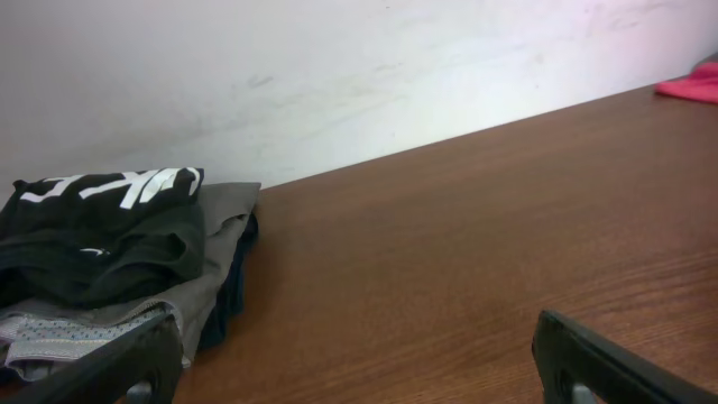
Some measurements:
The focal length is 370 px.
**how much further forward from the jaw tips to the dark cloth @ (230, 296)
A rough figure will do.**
Roughly 0.22 m.

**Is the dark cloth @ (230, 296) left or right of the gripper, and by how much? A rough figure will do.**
0.13 m left, approximately.

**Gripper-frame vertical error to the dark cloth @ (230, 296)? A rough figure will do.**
Move 0.18 m down.

